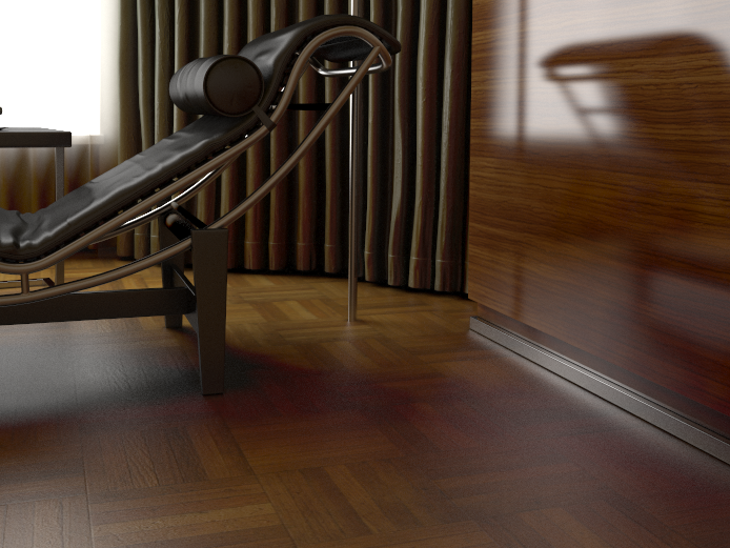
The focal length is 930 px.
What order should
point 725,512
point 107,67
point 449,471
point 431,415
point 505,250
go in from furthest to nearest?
1. point 107,67
2. point 505,250
3. point 431,415
4. point 449,471
5. point 725,512

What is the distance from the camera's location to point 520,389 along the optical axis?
79.5 inches

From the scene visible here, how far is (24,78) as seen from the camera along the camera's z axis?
3461 millimetres

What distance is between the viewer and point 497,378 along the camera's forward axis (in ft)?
6.89

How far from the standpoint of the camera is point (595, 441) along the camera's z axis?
172 centimetres

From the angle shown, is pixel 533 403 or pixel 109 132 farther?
pixel 109 132

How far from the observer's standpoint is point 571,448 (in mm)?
1681

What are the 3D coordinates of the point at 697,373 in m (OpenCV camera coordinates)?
(0.58, 0.17, 1.65)

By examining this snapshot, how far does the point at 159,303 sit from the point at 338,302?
2.56ft

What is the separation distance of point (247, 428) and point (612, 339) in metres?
0.74

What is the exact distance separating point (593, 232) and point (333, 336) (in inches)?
31.8

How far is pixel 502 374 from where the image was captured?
2.12 meters

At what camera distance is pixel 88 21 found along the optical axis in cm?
350

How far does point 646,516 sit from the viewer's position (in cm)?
141

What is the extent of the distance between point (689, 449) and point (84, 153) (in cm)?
264

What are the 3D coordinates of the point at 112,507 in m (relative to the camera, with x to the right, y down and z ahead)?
(-0.37, 0.34, 1.43)

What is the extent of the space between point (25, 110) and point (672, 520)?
2874 millimetres

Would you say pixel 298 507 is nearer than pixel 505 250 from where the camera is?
Yes

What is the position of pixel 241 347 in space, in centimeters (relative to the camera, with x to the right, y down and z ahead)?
(-30, 18, 234)

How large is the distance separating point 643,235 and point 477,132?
2.45ft

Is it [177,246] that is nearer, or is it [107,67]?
[177,246]

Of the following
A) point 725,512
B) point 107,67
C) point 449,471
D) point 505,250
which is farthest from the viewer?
point 107,67

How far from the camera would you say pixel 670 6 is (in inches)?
64.1
